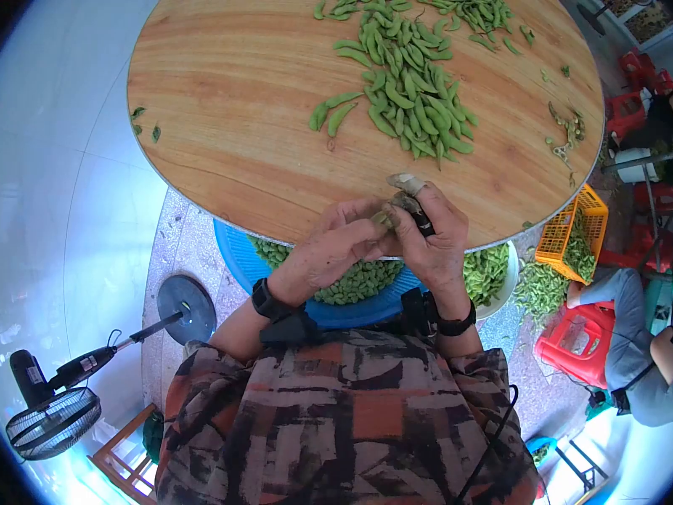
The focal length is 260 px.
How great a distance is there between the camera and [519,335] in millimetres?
1058

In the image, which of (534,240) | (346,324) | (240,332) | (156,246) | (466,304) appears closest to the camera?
(466,304)

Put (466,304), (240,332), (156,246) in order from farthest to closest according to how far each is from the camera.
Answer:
1. (156,246)
2. (240,332)
3. (466,304)

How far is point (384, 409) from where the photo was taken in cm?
22.9

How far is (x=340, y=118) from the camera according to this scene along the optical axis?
11.95 inches

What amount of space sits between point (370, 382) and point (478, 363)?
0.176 m

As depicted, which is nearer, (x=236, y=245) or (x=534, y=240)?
(x=236, y=245)

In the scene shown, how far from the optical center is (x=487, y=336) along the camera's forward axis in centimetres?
107.7

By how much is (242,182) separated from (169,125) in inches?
7.54

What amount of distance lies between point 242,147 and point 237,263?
0.579ft

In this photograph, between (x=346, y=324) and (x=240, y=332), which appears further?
(x=346, y=324)

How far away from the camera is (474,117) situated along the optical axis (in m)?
0.288

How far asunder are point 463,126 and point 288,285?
30.9 cm

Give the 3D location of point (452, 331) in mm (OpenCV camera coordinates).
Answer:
(146, 102, 294)

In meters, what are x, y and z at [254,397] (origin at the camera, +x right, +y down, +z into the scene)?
(-0.087, 0.153, 0.230)

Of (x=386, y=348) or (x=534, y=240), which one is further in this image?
(x=534, y=240)

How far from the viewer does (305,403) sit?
0.766ft

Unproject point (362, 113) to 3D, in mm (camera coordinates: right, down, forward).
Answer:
(33, -183, 305)

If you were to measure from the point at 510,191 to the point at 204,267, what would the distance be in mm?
1217

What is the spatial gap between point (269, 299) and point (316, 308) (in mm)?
155

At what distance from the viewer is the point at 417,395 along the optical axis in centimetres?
24.2

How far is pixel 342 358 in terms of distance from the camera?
0.293 meters

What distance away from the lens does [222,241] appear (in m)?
0.388
